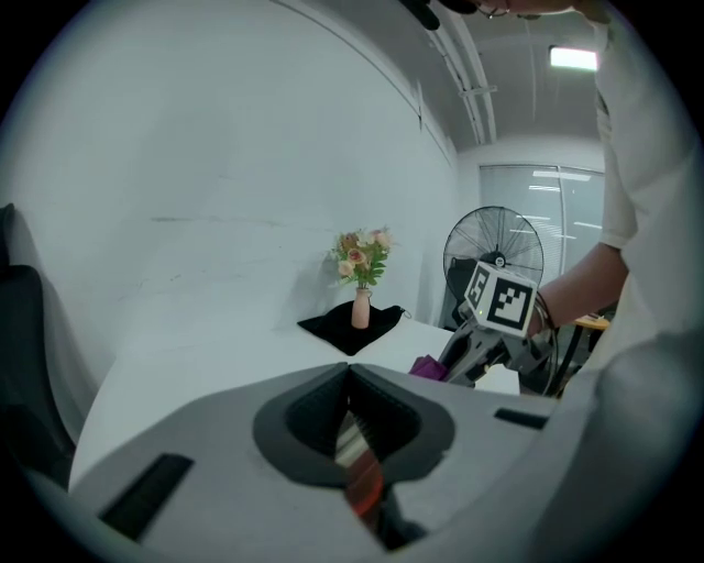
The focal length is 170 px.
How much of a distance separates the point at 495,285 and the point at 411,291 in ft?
3.276

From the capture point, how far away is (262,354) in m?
0.341

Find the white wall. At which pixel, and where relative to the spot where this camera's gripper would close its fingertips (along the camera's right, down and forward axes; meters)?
[219,165], offset (-0.325, -0.332, 0.175)

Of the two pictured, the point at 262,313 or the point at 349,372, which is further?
the point at 262,313

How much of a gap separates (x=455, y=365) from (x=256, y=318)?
47.5cm

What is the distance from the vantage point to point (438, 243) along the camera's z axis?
1.400 m

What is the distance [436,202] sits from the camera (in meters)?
1.242

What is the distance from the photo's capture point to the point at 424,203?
41.96 inches

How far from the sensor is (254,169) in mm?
348

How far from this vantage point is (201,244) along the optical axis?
302mm

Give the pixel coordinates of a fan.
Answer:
(501, 238)

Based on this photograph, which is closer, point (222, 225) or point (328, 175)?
point (222, 225)

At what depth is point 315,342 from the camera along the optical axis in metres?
0.422

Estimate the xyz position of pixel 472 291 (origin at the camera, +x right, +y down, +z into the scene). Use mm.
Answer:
(173, 15, 207)

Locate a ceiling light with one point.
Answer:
(571,57)

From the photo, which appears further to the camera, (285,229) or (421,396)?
(285,229)

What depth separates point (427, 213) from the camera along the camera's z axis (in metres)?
1.127

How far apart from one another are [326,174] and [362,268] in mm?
360

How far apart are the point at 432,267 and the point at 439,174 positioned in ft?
2.850

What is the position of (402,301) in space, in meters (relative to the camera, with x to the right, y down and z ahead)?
(0.323, 0.131, 1.032)
